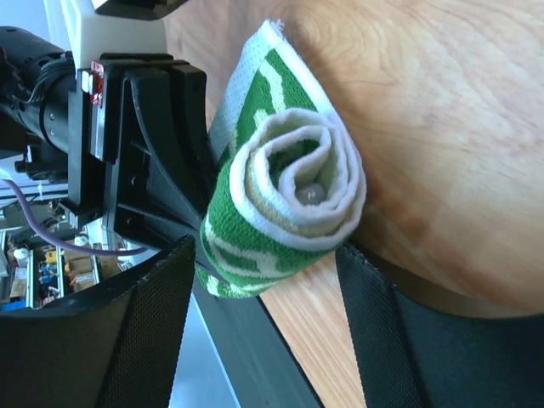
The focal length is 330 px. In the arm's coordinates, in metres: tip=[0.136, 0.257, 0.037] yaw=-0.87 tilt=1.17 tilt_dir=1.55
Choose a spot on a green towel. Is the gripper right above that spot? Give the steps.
Green towel: pixel (287, 201)
Going straight down, the gripper lands at: (317, 237)
Error right in the image ~ 0.034 m (as if seen from straight overhead; perspective puts the point's pixel left of the landing spot)
Error up in the image ~ 0.028 m
Image right, in the arm's axes = (cos(yaw), sin(yaw)) = (cos(-0.87), sin(-0.87)) = (0.645, -0.764)
Image up, in the arm's axes = (-sin(yaw), cos(yaw)) = (0.764, 0.645)
Move = error right * image right + error up * image up = 0.034 * (0.645, -0.764) + 0.028 * (0.764, 0.645) = (0.043, -0.008) m
Target = tip + move = (0.136, 0.257) + (0.043, -0.008) = (0.179, 0.249) m
Distance to move = sqrt(0.043**2 + (-0.008)**2) = 0.044 m
Lined up (within 0.02 m)? 0.044 >= 0.02, so no
